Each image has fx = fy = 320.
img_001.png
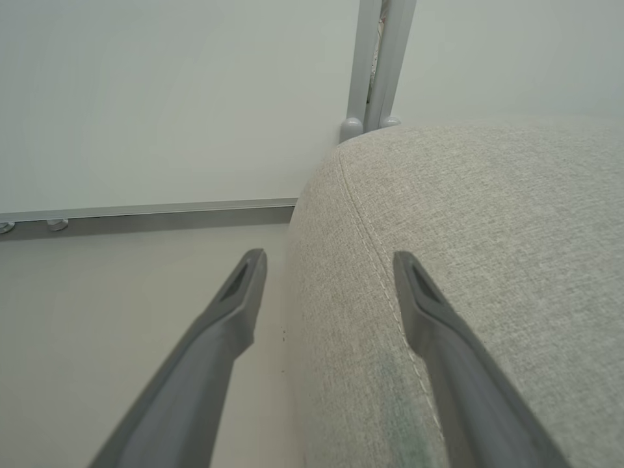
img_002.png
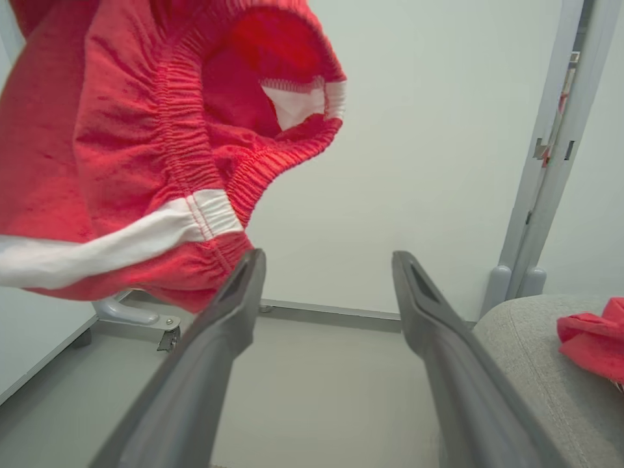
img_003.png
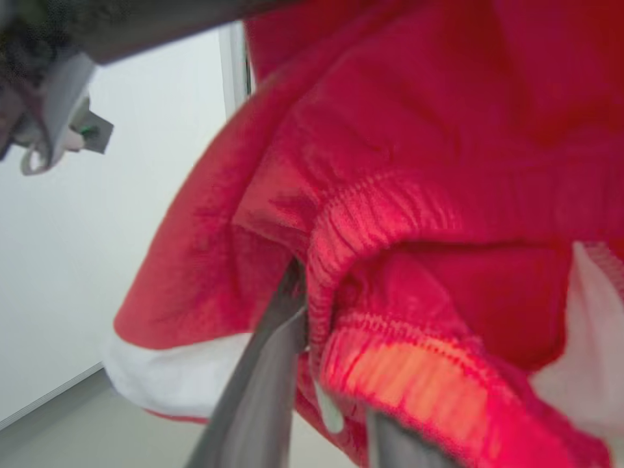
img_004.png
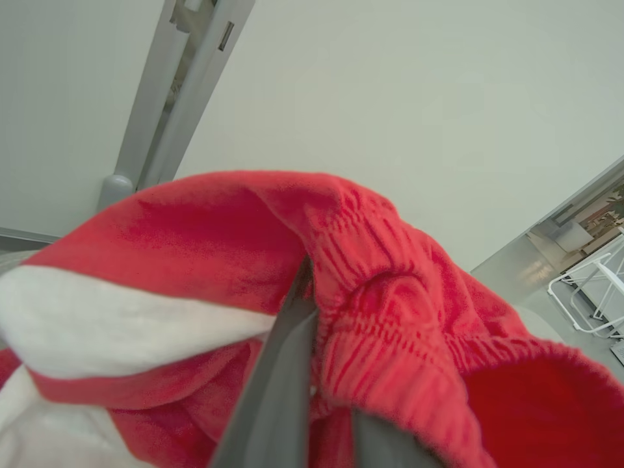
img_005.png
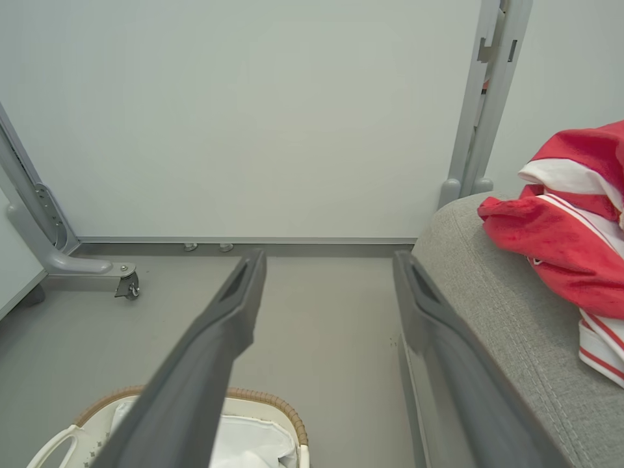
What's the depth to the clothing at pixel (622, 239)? About 9.0 inches
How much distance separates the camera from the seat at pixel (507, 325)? About 10.0 inches
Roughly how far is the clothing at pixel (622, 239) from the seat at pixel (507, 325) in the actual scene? About 4.2 inches
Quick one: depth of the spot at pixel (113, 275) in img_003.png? About 23.2 inches
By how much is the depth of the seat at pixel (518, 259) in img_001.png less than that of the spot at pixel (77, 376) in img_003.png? 17.3 inches
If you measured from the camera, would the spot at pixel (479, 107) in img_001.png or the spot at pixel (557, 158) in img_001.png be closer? The spot at pixel (557, 158) in img_001.png
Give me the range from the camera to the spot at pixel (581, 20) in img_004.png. About 18.0 inches
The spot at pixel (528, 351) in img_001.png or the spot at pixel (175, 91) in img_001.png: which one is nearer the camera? The spot at pixel (528, 351) in img_001.png
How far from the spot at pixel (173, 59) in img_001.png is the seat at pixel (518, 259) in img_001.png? About 18.1 inches
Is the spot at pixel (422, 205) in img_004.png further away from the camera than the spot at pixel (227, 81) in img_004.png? Yes
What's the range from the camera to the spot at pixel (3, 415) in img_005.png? About 20.6 inches
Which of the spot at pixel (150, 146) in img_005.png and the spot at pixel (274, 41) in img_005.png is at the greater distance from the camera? The spot at pixel (150, 146) in img_005.png
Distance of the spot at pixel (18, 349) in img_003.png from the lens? About 19.6 inches
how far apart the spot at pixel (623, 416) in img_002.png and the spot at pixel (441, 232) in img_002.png About 16.8 inches
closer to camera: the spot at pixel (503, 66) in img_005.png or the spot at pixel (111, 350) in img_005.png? The spot at pixel (503, 66) in img_005.png
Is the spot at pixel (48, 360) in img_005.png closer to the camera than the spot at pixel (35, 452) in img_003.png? No
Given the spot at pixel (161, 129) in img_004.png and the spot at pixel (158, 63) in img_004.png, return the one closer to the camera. The spot at pixel (158, 63) in img_004.png
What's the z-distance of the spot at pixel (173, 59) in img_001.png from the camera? About 16.4 inches
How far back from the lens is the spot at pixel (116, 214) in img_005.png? About 29.9 inches
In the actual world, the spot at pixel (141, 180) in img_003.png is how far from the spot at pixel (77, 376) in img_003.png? About 15.0 inches
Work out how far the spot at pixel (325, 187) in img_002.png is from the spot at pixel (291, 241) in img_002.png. About 5.9 inches
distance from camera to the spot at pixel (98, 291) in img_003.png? About 22.7 inches
